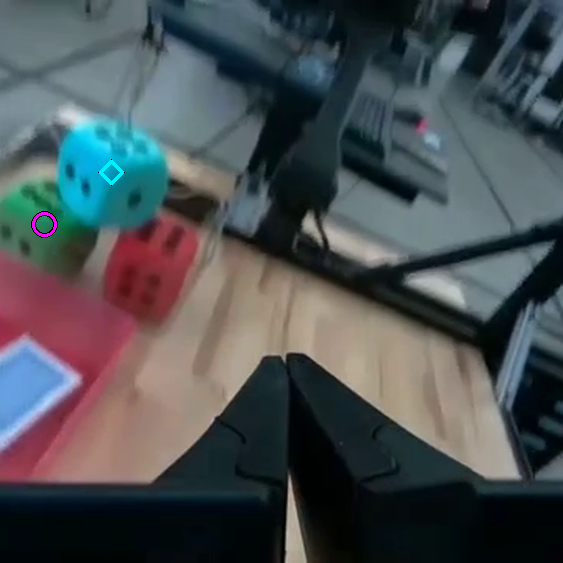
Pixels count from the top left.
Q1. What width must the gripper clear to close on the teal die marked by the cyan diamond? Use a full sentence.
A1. The width across the teal die marked by the cyan diamond works out to 10.7 centimetres.

